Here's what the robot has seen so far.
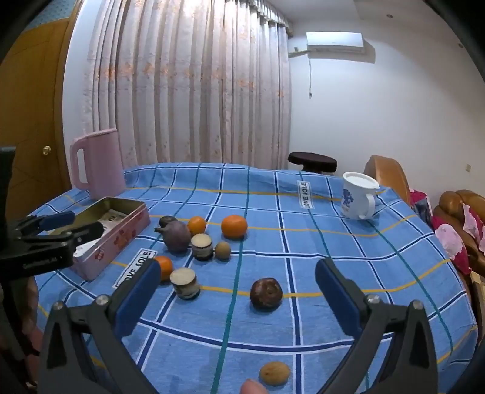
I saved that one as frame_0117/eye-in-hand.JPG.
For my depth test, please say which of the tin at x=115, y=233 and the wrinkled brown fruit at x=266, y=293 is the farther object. the tin
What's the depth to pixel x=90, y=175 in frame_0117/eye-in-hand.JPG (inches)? roughly 17.3 in
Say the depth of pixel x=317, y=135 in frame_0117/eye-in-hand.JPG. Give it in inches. roughly 91.2 in
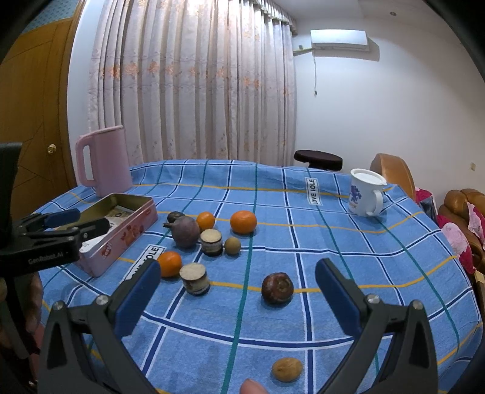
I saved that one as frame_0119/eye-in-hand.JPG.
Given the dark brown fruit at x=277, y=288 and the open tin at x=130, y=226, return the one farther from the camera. the open tin
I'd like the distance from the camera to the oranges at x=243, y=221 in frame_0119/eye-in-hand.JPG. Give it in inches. roughly 12.5 in
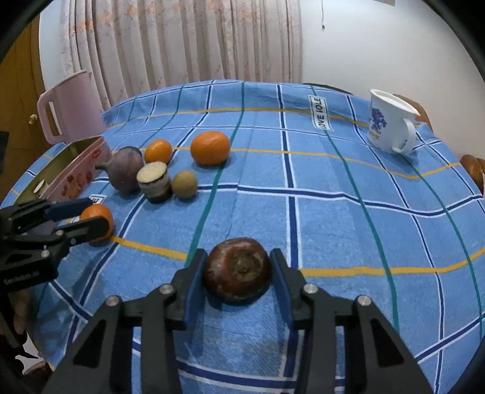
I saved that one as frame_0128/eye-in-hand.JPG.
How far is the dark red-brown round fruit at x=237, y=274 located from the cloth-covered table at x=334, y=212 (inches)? roughly 4.1 in
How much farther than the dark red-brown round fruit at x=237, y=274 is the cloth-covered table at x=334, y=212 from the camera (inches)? roughly 1.9 in
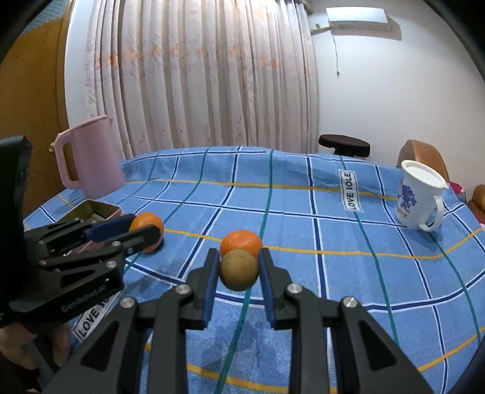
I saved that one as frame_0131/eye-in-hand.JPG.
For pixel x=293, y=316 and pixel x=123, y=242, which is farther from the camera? pixel x=123, y=242
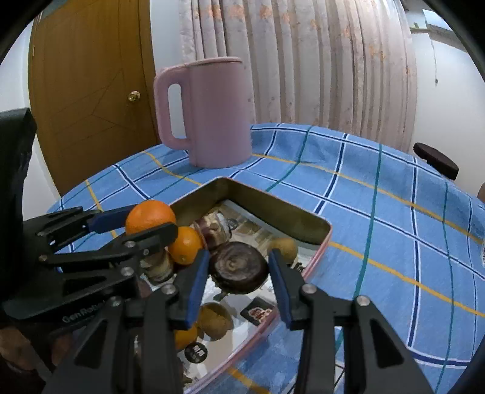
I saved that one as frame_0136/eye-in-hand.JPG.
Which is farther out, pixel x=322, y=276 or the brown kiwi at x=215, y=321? pixel x=322, y=276
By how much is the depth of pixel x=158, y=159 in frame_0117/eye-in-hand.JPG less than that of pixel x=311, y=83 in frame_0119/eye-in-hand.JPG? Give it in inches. 31.1 in
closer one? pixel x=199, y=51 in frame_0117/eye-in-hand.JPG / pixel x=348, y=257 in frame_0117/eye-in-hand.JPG pixel x=348, y=257 in frame_0117/eye-in-hand.JPG
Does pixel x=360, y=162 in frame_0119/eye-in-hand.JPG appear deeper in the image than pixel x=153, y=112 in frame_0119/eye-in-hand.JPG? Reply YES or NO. YES
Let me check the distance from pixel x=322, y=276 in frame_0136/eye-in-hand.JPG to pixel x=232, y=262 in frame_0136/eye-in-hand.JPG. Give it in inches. roughly 3.9 in
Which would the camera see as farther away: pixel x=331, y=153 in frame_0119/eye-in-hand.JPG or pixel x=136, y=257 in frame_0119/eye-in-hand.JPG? pixel x=331, y=153 in frame_0119/eye-in-hand.JPG
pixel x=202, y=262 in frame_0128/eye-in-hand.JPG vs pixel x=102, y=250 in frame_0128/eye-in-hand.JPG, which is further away pixel x=102, y=250 in frame_0128/eye-in-hand.JPG
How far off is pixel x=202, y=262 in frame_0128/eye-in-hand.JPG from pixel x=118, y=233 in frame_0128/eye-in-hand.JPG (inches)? roughly 4.0 in
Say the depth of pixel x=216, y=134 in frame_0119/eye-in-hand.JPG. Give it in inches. roughly 59.0 in
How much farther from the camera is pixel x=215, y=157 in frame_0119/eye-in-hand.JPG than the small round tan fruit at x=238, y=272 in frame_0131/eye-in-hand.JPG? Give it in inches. 58.1 in
